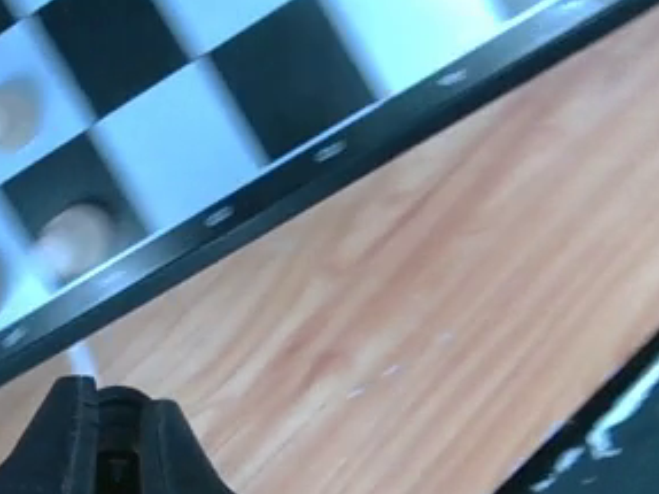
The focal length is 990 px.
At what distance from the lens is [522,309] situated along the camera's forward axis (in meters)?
0.275

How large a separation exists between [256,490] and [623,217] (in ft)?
0.397

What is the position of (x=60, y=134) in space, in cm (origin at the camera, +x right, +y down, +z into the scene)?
(-6.8, -2.9, 24.5)

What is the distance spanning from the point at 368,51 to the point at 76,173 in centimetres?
7.8

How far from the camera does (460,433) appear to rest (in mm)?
280

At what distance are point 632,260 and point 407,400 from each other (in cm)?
6.7

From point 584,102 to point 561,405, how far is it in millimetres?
79

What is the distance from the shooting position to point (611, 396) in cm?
28.0

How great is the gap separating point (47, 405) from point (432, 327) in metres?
0.162

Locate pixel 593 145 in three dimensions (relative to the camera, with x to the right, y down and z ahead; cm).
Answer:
(6.4, -2.5, 26.8)

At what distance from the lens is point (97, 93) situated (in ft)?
0.801

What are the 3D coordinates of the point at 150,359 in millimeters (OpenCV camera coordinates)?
(-50, 31, 273)

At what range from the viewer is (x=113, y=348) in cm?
27.2

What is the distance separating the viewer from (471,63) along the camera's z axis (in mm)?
248

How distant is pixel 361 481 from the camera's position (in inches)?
11.08

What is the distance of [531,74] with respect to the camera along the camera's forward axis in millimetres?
250

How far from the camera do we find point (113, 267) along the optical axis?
25.2 centimetres
